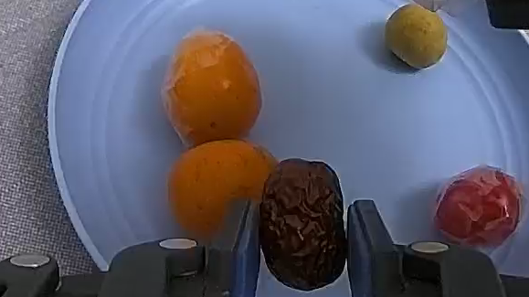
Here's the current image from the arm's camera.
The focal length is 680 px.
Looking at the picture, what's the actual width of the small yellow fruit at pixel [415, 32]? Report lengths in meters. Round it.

about 0.03 meters

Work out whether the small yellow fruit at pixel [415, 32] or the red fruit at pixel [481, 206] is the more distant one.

the small yellow fruit

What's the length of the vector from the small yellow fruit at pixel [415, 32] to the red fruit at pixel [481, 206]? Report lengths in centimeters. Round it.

about 8 centimeters

